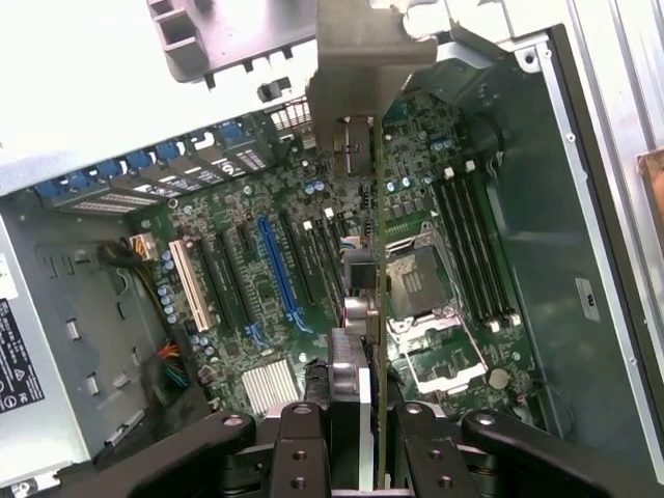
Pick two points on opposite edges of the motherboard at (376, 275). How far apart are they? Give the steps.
True span ≈ 30.6 cm
Edge pixels: (186, 335), (497, 238)
Span in pixels = √((497 - 186)² + (335 - 238)²) = 326 px
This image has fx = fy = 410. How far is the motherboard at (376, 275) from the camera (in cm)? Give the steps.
Distance = focal length × true span / span in pixels = 410 × 30.6 / 326 = 38.5 cm
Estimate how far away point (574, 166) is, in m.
0.23
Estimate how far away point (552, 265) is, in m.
0.30
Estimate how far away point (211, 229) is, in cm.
38.0
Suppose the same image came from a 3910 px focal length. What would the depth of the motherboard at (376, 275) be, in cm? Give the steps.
Distance = focal length × true span / span in pixels = 3910 × 30.6 / 326 = 367.0 cm
